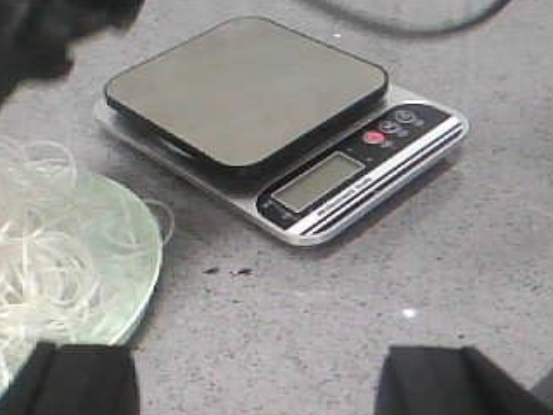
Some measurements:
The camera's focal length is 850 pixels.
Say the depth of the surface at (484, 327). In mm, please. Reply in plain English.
The estimated depth of the surface at (484, 327) from the camera is 402 mm.

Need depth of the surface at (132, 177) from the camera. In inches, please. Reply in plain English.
The surface at (132, 177) appears at a camera distance of 20.2 in.

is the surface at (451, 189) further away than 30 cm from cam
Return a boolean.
True

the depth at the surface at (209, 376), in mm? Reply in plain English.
Looking through the camera, the surface at (209, 376) is about 391 mm away.

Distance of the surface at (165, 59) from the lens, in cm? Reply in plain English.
From the viewpoint of this photo, the surface at (165, 59) is 55.2 cm away.

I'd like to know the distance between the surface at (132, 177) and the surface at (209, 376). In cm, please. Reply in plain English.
Taking depth into account, the surface at (132, 177) and the surface at (209, 376) are 16.6 cm apart.

